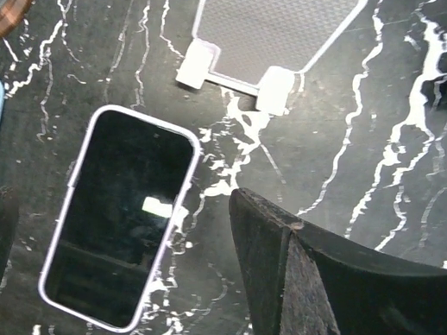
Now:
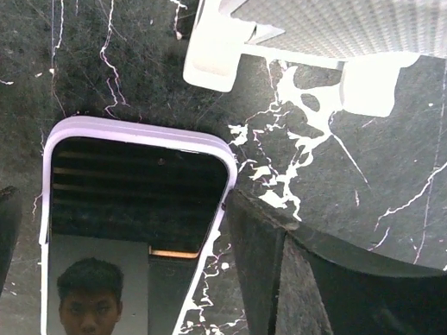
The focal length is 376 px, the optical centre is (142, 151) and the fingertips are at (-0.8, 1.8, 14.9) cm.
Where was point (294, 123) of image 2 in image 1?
[237, 132]
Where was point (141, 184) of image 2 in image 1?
[141, 151]
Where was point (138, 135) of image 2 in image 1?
[146, 117]
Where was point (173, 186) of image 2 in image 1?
[161, 156]
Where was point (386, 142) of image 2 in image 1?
[293, 154]
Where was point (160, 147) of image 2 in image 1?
[157, 125]
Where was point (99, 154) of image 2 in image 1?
[122, 125]
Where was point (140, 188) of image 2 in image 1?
[140, 154]
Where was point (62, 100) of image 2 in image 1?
[108, 97]
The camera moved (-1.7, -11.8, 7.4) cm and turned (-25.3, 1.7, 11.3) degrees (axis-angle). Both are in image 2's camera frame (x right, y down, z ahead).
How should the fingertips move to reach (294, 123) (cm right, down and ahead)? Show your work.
In image 1: (237, 132)
Lens distortion: small
Corrected for the turn = (237, 132) rotated by (25.3, -1.7, -11.3) degrees = (214, -70)
Shift in y = -70 - 123 = -193 px
Pixels from centre = -70 - 151 = -221 px
Depth = (focal length × move down - pixels from centre × move ahead) / shift = (376 × (-11.8) - (-221) × 7.4) / (-193) = (-4436.8 - (-1635.4)) / (-193) = -2801.4 / (-193) = 14.5 cm
Right of the camera = (x - centre x) × depth / focal length = (294 - 142) × 14.5 / 376 = 5.9 cm
Down from the camera = (y - centre y) × depth / focal length = (123 - 151) × 14.5 / 376 = -1.1 cm
From the fingertips = (right, down, depth) - fingertips = (5.9, -1.1, 14.5) - (-0.8, 1.8, 14.9) = (6.7, -2.9, -0.4) cm
Between the fingers? no
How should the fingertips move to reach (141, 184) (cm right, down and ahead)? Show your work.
In image 1: (141, 151)
Lens distortion: small
Corrected for the turn = (141, 151) rotated by (25.3, -1.7, -11.3) degrees = (111, -24)
Shift in y = -24 - 184 = -208 px
Pixels from centre = -24 - 151 = -175 px
Depth = (focal length × move down - pixels from centre × move ahead) / shift = (376 × (-11.8) - (-175) × 7.4) / (-208) = (-4436.8 - (-1295)) / (-208) = -3141.8 / (-208) = 15.1 cm
Right of the camera = (x - centre x) × depth / focal length = (141 - 142) × 15.1 / 376 = 0.0 cm
Down from the camera = (y - centre y) × depth / focal length = (184 - 151) × 15.1 / 376 = 1.3 cm
From the fingertips = (right, down, depth) - fingertips = (0.0, 1.3, 15.1) - (-0.8, 1.8, 14.9) = (0.8, -0.5, 0.2) cm
Between the fingers? yes
